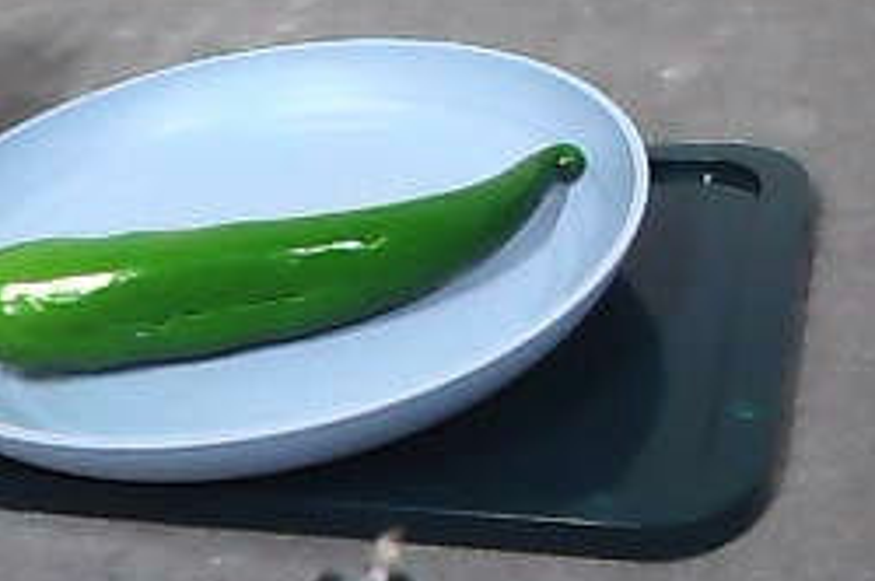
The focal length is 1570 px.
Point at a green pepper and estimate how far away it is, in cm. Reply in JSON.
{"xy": [57, 306], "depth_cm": 36.9}
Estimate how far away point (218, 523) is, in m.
0.342
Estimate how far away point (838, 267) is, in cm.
39.1
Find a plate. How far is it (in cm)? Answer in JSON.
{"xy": [320, 124], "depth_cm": 46.8}
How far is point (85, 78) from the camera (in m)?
0.567
